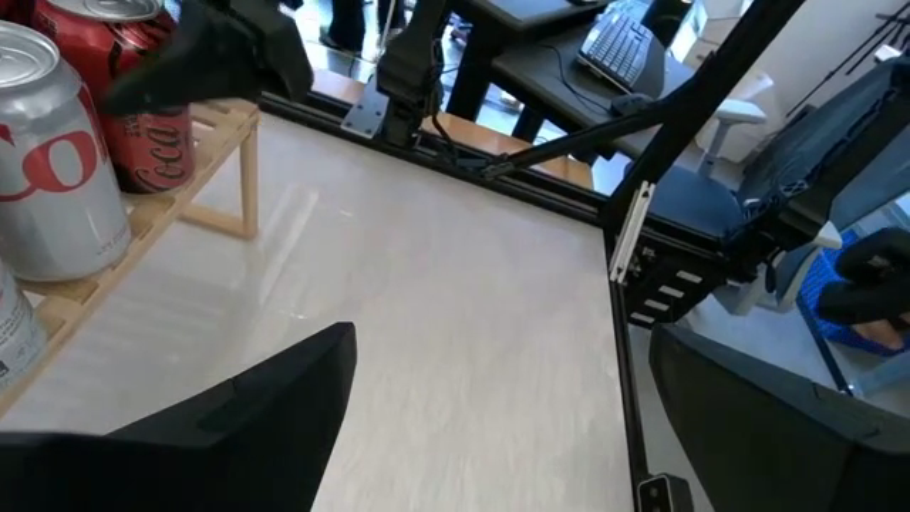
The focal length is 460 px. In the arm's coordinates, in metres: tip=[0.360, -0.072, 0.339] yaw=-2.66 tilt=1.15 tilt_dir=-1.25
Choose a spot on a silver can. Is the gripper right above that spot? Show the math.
Silver can: pixel (23, 339)
Going straight down, the gripper lands: below the picture
Gap right in the picture: about -0.174 m
Gap up in the picture: about 0.059 m
Picture right, in the arm's axes = (cos(yaw), sin(yaw)) = (cos(-2.66), sin(-2.66)) = (-0.886, -0.463)
Picture up, in the arm's axes = (-sin(yaw), cos(yaw)) = (0.463, -0.886)
Move = gap right * picture right + gap up * picture up = -0.174 * (-0.886, -0.463) + 0.059 * (0.463, -0.886) = (0.181, 0.028) m
New position = tip + move = (0.360, -0.072) + (0.181, 0.028) = (0.541, -0.044) m
Distance to move = sqrt(0.181^2 + 0.028^2) = 0.183 m
Lined up (within 0.02 m)? 0.183 >= 0.02, so no
